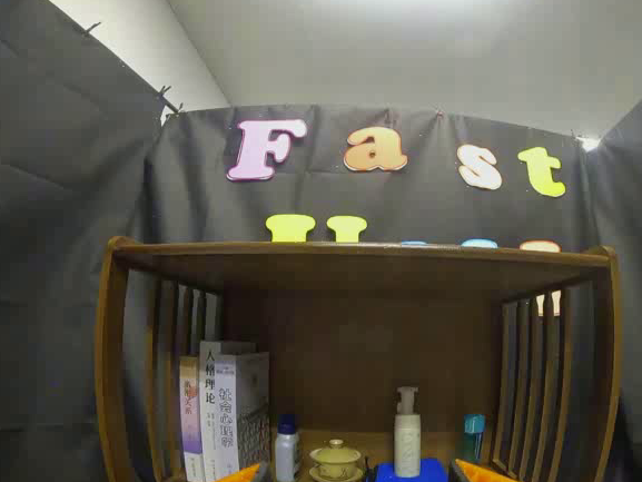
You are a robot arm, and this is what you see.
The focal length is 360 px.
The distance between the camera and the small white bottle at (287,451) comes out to 0.46m.
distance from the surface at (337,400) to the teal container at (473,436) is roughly 0.25m
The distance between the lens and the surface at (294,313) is 0.66m.
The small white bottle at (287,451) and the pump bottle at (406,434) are 0.19m apart.
